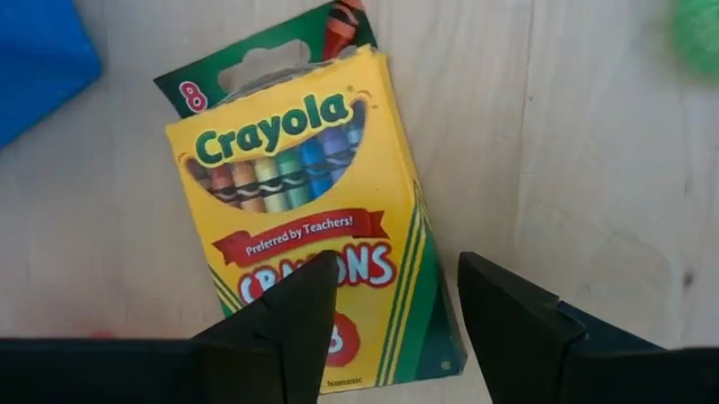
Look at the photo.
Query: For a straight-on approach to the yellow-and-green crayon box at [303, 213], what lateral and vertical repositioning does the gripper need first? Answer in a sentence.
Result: Jog 0.027m to the left and 0.017m up.
